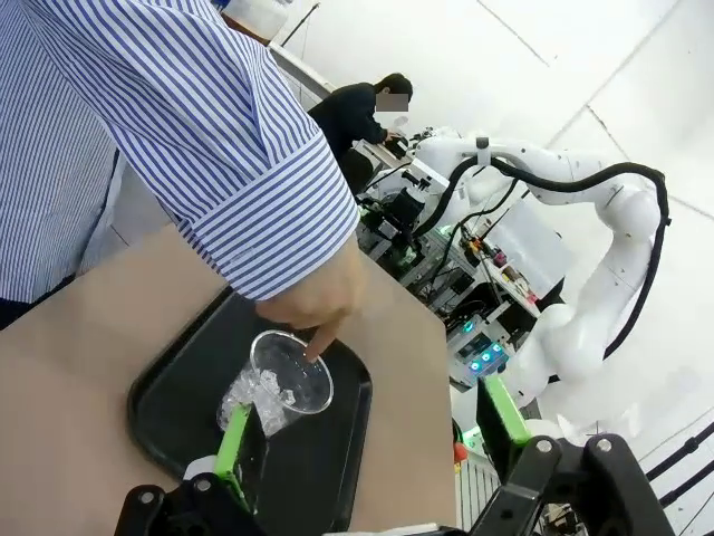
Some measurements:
Is the surface at (x=587, y=60) set back farther from the camera than the surface at (x=440, y=248)?
(A) No
(B) Yes
Answer: B
What's the depth to the surface at (x=325, y=102)?
(A) 2.4 m
(B) 5.0 m
Answer: A
Which one is more distant from the lens: the surface at (x=461, y=98) or the surface at (x=617, y=486)?
(A) the surface at (x=461, y=98)
(B) the surface at (x=617, y=486)
Answer: A
